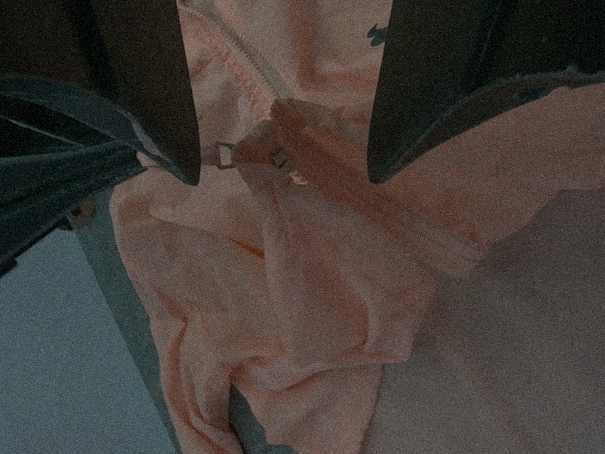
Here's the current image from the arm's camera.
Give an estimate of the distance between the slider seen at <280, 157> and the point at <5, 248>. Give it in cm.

It comes to 11.1 cm.

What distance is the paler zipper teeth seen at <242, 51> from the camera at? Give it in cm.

Depth: 30.6 cm.

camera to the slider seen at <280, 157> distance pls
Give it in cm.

Maybe 16.2 cm.

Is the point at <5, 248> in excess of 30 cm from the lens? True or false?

false

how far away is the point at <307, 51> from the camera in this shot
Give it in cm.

26.9 cm from the camera.

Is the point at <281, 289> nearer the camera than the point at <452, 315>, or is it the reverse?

It looks like the point at <281, 289> is nearer.

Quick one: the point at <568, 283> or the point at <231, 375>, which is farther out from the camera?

the point at <231, 375>

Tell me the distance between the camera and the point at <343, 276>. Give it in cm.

18.6 cm from the camera.

